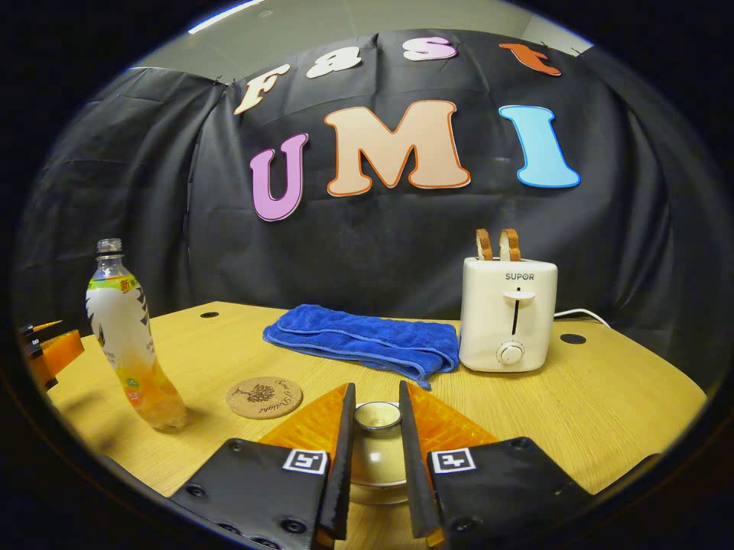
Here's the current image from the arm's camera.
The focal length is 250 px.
Operator: Estimate how far from the lens the folded blue towel @ [364, 344] is.
Robot: Approx. 374 mm.
Operator: Quick sanity check: the round cork coaster @ [264, 398] more than 200 mm out from the camera?
Robot: Yes.
Operator: Could you estimate how far the cream teacup lid @ [378, 415] is from the camera?
Robot: Approx. 112 mm.
Operator: Less than 200 mm from the camera: is that where the spot at pixel [302, 353] is?
Robot: No.
Operator: Who's farther from the camera here, the spot at pixel [459, 262] or the spot at pixel [501, 420]?
Robot: The spot at pixel [459, 262].
